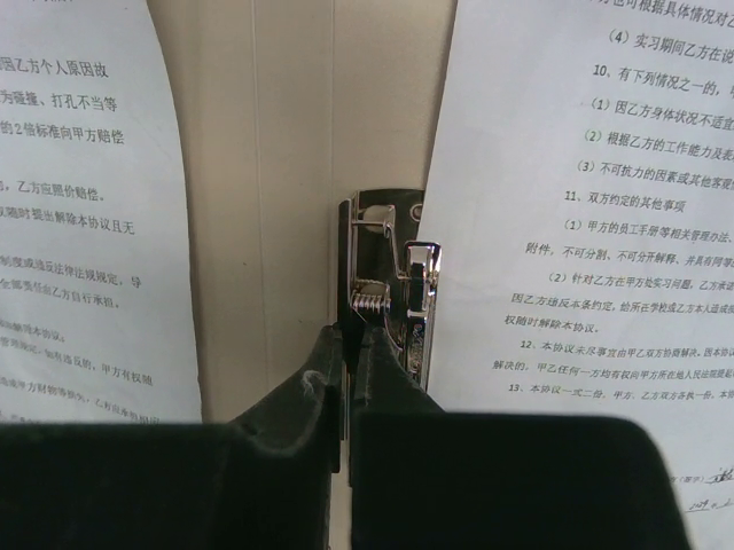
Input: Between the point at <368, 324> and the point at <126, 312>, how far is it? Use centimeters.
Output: I'd say 10.2 centimeters.
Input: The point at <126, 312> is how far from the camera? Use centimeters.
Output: About 19.4 centimeters.
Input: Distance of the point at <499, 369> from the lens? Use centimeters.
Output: That's 17.8 centimeters.
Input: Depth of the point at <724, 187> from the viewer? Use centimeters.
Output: 15.3 centimeters or so.
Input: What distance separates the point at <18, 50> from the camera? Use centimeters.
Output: Its depth is about 16.1 centimeters.
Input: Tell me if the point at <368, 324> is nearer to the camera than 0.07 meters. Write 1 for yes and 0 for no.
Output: 0
